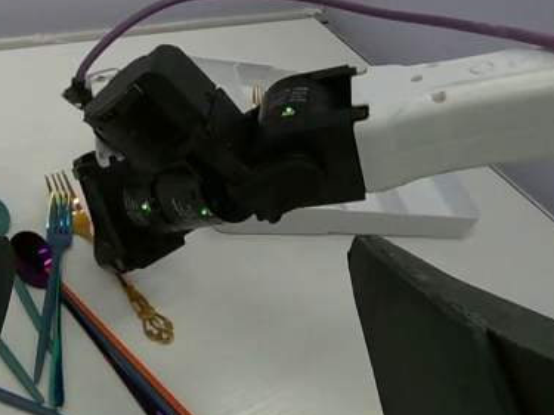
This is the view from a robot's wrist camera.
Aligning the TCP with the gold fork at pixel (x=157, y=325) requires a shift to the left.
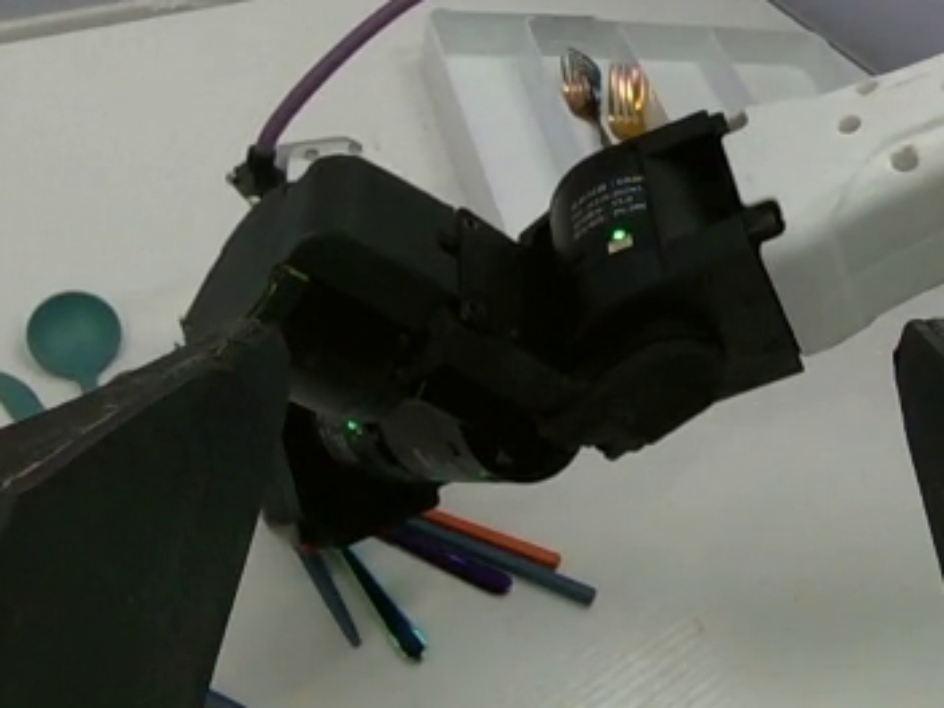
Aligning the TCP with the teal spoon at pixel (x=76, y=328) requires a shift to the left.
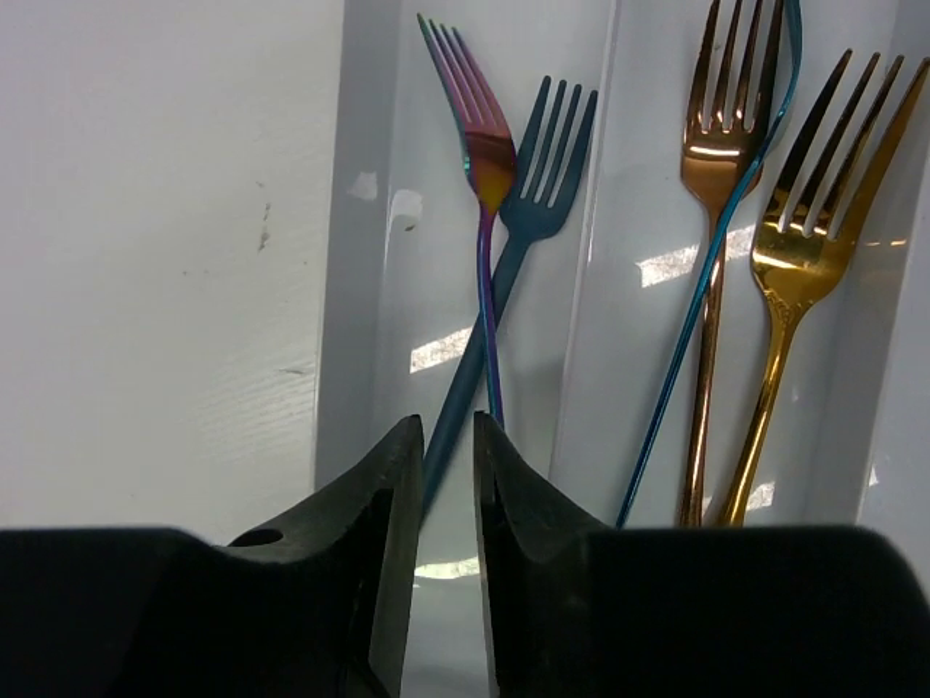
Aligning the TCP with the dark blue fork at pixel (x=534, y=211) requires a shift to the right.
